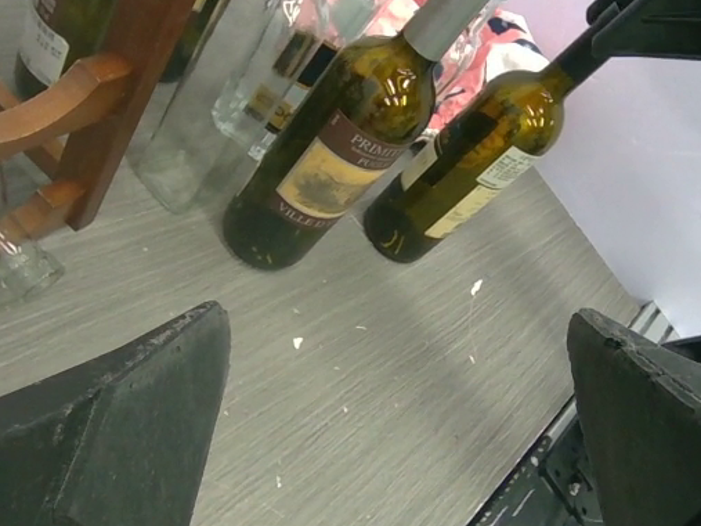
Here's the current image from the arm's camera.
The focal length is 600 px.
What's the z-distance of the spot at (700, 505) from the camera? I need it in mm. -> Its depth is about 78 millimetres.
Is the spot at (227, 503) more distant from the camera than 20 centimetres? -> Yes.
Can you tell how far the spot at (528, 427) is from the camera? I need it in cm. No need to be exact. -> Estimated at 56 centimetres.
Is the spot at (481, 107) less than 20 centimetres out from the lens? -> No.
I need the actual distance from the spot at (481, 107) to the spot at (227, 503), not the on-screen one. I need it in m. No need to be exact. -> 0.34 metres or so.
